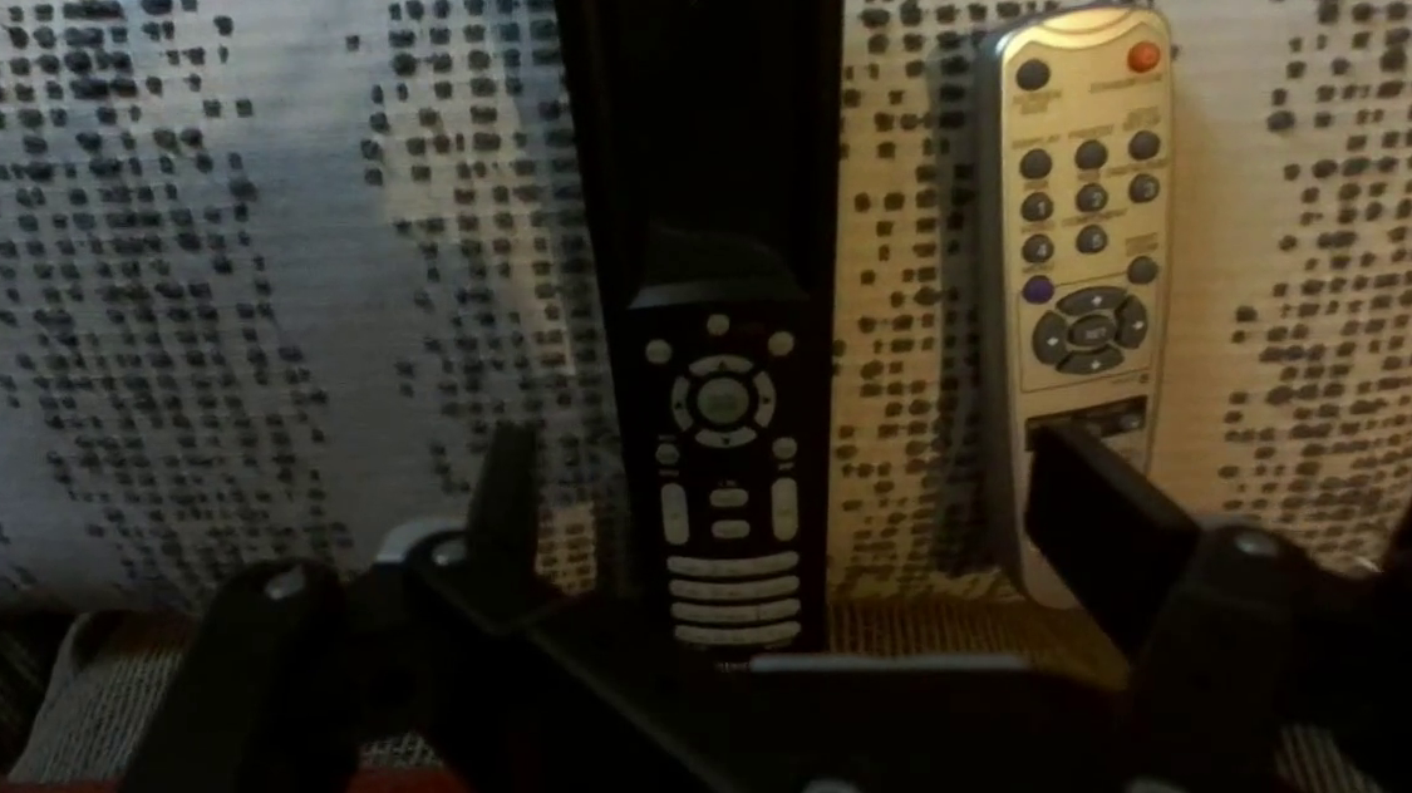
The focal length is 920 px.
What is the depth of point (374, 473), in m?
0.270
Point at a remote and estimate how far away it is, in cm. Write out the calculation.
Location: (1075, 67)
Edges: (982, 306), (1167, 304)
Span in pixels = sqrt((1167 - 982)^2 + (306 - 304)^2) = 185 px
Physical span: about 4.8 cm
Depth = focal length * physical span / span in pixels = 920 * 4.8 / 185 = 23.9 cm
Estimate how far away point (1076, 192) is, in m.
0.225
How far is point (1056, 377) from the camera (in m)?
0.239
